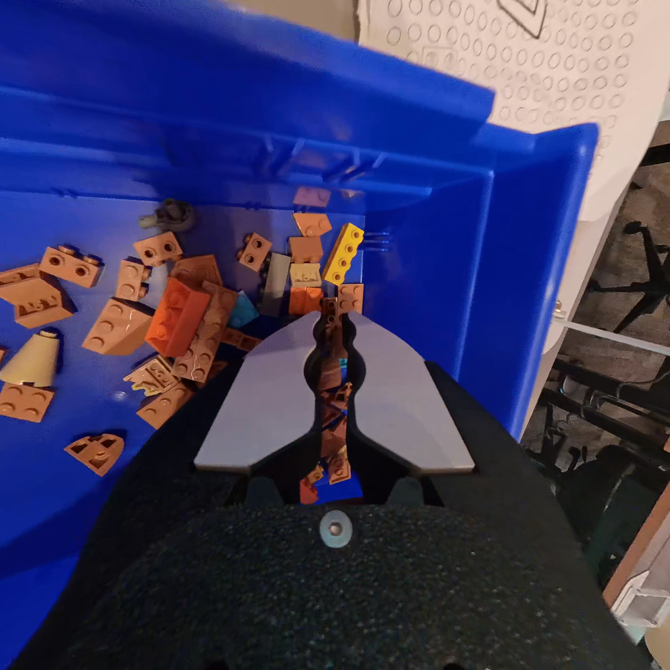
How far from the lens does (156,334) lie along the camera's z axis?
12.5cm

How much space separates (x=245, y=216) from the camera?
135mm

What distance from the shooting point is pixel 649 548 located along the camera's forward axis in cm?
95.2

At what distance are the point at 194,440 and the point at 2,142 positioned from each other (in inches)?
3.33

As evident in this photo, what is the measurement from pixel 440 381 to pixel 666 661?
5.905ft

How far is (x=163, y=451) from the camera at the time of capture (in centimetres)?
6.6

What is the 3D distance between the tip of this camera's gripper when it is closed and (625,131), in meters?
0.19

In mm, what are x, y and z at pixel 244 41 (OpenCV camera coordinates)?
(-13, -44, 42)

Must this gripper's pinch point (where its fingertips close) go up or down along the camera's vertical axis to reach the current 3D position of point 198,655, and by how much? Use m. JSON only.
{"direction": "down", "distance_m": 0.052}

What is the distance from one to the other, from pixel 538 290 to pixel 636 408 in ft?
9.05

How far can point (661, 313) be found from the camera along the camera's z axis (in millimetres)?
2028

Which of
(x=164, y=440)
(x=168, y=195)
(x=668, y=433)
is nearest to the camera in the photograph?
(x=164, y=440)

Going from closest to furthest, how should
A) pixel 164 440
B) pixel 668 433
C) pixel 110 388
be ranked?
pixel 164 440
pixel 110 388
pixel 668 433

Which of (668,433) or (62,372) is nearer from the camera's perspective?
(62,372)

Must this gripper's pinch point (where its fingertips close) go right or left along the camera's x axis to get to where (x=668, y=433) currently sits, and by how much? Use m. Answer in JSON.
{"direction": "right", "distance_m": 2.061}

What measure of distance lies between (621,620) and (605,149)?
1721 millimetres

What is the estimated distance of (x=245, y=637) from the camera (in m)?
0.04

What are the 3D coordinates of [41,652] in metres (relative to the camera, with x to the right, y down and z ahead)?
(-0.042, 0.045, 0.040)

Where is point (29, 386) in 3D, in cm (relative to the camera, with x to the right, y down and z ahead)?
(-13.1, 2.2, 12.1)

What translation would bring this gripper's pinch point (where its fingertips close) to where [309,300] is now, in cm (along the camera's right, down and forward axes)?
(-1.4, -0.9, 0.9)

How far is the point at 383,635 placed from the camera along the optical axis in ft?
0.13

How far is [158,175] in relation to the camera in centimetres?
9.0

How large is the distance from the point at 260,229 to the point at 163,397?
0.311ft

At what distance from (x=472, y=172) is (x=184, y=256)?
123 mm

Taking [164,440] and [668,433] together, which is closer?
[164,440]

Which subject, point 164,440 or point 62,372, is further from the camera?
point 62,372

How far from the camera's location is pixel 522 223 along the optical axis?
0.276 feet
